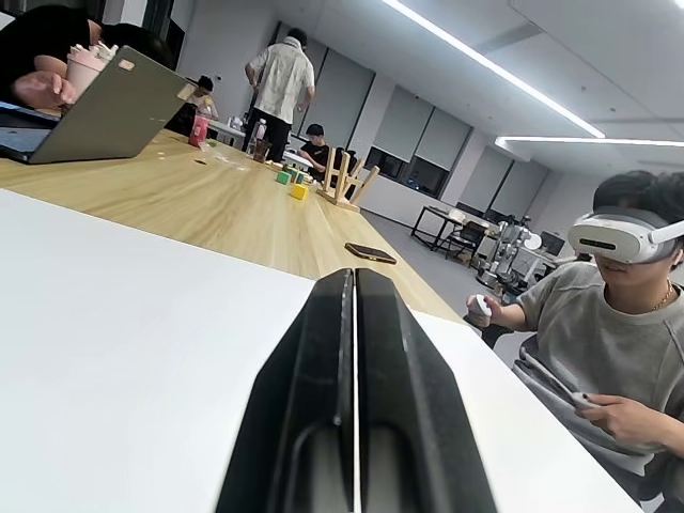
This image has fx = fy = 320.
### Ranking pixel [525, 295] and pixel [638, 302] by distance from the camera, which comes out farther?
Pixel [525, 295] is the more distant one.

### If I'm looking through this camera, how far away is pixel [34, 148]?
It's 527 millimeters away.

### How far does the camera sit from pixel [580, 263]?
Estimated at 894 millimeters.

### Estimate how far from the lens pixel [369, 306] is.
74 millimeters.

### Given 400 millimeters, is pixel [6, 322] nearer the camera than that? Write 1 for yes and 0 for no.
1

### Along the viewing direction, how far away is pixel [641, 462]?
681 millimeters, roughly.

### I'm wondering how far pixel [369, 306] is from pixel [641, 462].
I'd say 963 millimeters.

